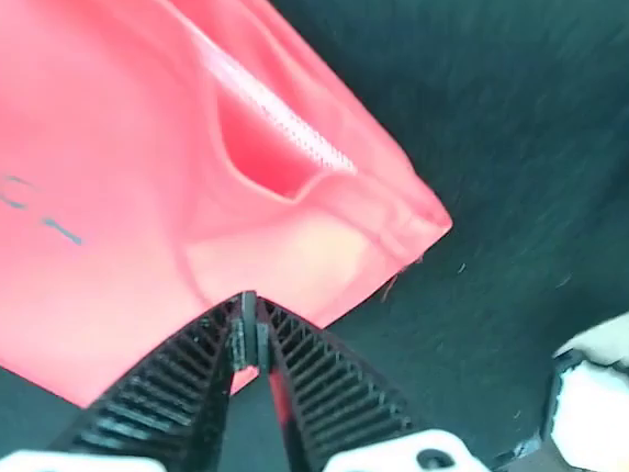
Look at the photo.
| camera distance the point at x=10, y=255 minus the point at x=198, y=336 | 9.8 cm |
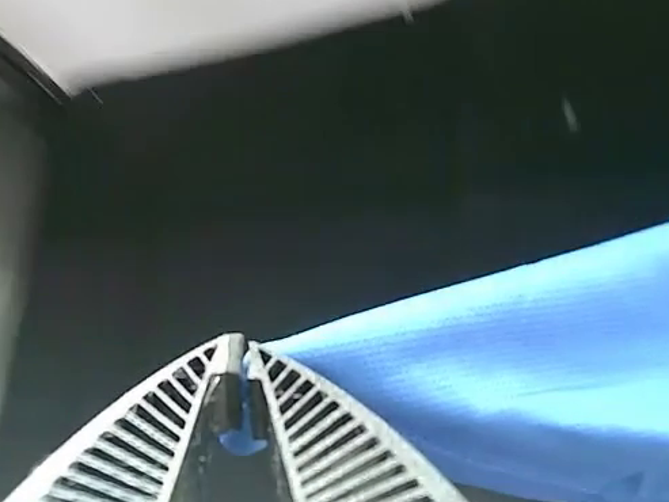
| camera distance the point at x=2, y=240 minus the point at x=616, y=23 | 10.5 cm |
